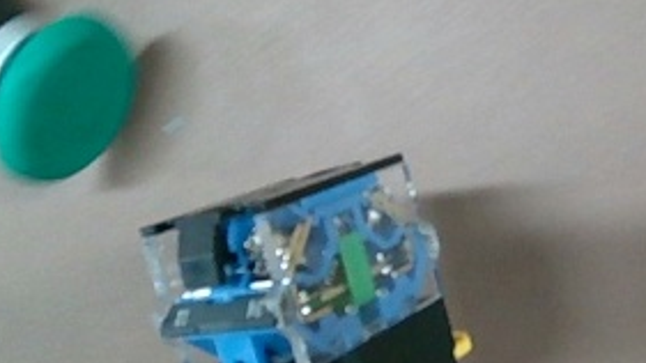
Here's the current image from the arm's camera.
depth at the green-capped button: 7.4 inches
width of the green-capped button in scene: 1.4 inches
